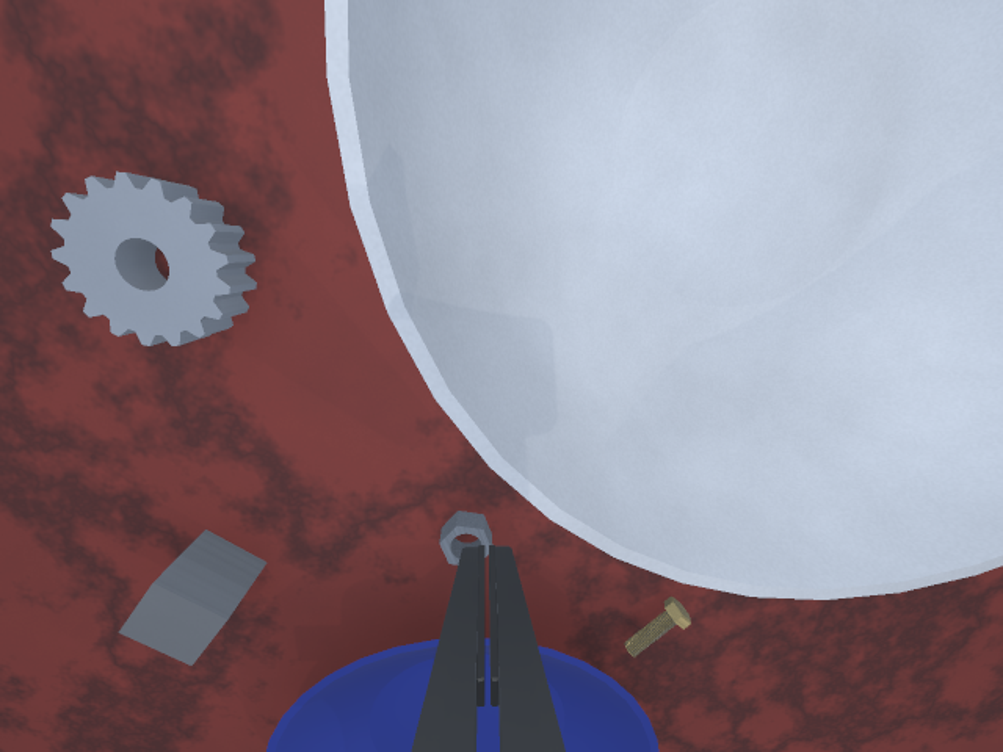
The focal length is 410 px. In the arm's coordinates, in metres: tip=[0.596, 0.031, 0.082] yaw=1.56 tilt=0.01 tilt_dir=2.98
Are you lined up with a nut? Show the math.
Nut: pixel (464, 525)
Going straight down, the gripper lands at: (486, 493)
Gap right in the image ≈ -0.007 m
Gap up in the image ≈ -0.007 m
Image right, in the arm's axes = (cos(yaw), sin(yaw)) = (cos(1.56), sin(1.56)) = (0.011, 1.000)
Image up, in the arm's axes = (-sin(yaw), cos(yaw)) = (-1.000, 0.011)
Move = gap right × image right + gap up × image up = -0.007 × (0.011, 1.000) + (-0.007) × (-1.000, 0.011) = (0.007, -0.007) m
Goal = tip + move = (0.596, 0.031) + (0.007, -0.007) = (0.603, 0.024) m
Distance to move = √(0.007² + (-0.007)²) = 0.010 m
Lined up (within 0.02 m)? 0.010 < 0.02, so yes
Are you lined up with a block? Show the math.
Block: pixel (193, 597)
Going straight down, the gripper lands at: (486, 493)
Gap right in the image ≈ -0.089 m
Gap up in the image ≈ -0.020 m
Image right, in the arm's axes = (cos(yaw), sin(yaw)) = (cos(1.56), sin(1.56)) = (0.011, 1.000)
Image up, in the arm's axes = (-sin(yaw), cos(yaw)) = (-1.000, 0.011)
Move = gap right × image right + gap up × image up = -0.089 × (0.011, 1.000) + (-0.020) × (-1.000, 0.011) = (0.019, -0.089) m
Goal = tip + move = (0.596, 0.031) + (0.019, -0.089) = (0.615, -0.058) m
Distance to move = √(0.019² + (-0.089)²) = 0.091 m
Lined up (within 0.02 m)? 0.091 ≥ 0.02, so no
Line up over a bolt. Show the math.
Bolt: pixel (659, 627)
Going straight down, the gripper lands at: (486, 493)
Gap right in the image ≈ 0.067 m
Gap up in the image ≈ -0.057 m
Image right, in the arm's axes = (cos(yaw), sin(yaw)) = (cos(1.56), sin(1.56)) = (0.011, 1.000)
Image up, in the arm's axes = (-sin(yaw), cos(yaw)) = (-1.000, 0.011)
Move = gap right × image right + gap up × image up = 0.067 × (0.011, 1.000) + (-0.057) × (-1.000, 0.011) = (0.058, 0.066) m
Goal = tip + move = (0.596, 0.031) + (0.058, 0.066) = (0.654, 0.097) m
Distance to move = √(0.058² + 0.066²) = 0.088 m
Lined up already (within 0.02 m)? 0.088 ≥ 0.02, so no
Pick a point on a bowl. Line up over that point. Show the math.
Bowl: pixel (701, 270)
Going straight down, the gripper lands at: (486, 493)
Gap right in the image ≈ 0.063 m
Gap up in the image ≈ 0.076 m
Image right, in the arm's axes = (cos(yaw), sin(yaw)) = (cos(1.56), sin(1.56)) = (0.011, 1.000)
Image up, in the arm's axes = (-sin(yaw), cos(yaw)) = (-1.000, 0.011)
Move = gap right × image right + gap up × image up = 0.063 × (0.011, 1.000) + 0.076 × (-1.000, 0.011) = (-0.075, 0.064) m
Goal = tip + move = (0.596, 0.031) + (-0.075, 0.064) = (0.521, 0.095) m
Distance to move = √((-0.075)² + 0.064²) = 0.099 m
Lined up already (within 0.02 m)? 0.099 ≥ 0.02, so no
